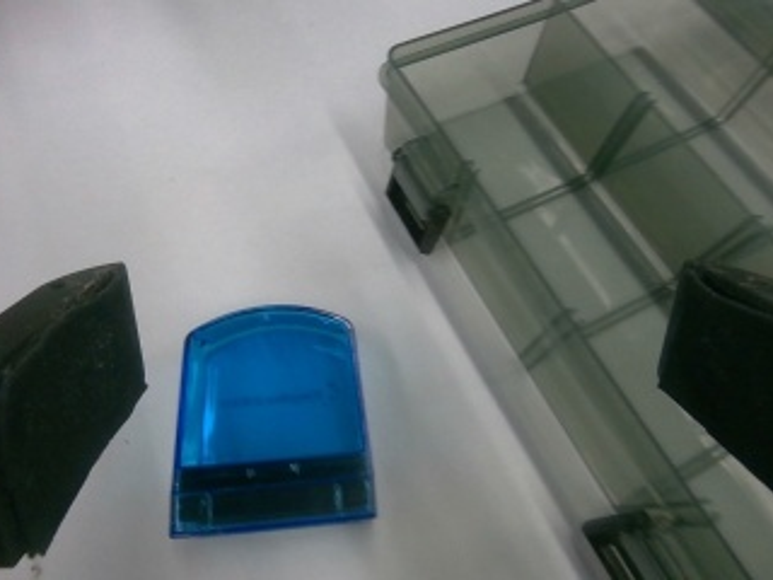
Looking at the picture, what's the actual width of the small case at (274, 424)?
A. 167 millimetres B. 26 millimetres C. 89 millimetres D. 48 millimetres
D.
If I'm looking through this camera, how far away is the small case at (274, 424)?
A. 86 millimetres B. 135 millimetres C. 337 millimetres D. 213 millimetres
B.
